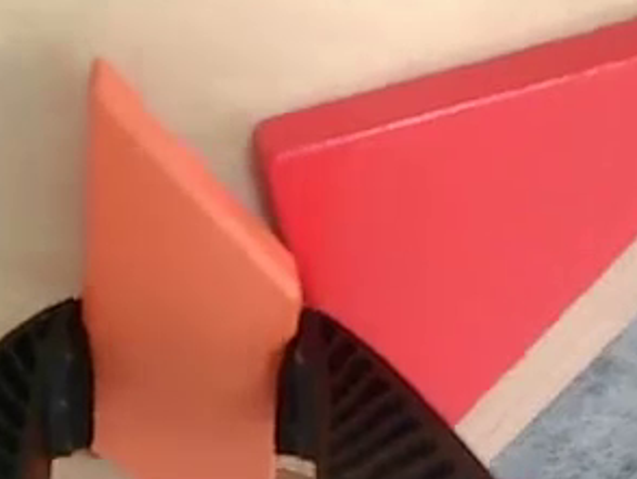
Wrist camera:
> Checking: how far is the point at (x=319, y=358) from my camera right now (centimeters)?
Close to 11.3 centimeters.
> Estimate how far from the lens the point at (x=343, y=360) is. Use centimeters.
Somewhere near 11.5 centimeters.
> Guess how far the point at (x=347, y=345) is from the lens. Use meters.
The depth is 0.116 meters.
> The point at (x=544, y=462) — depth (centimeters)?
The point at (x=544, y=462) sits about 19.9 centimeters away.
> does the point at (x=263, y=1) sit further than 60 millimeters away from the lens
Yep.
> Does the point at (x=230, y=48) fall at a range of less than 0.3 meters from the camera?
Yep.
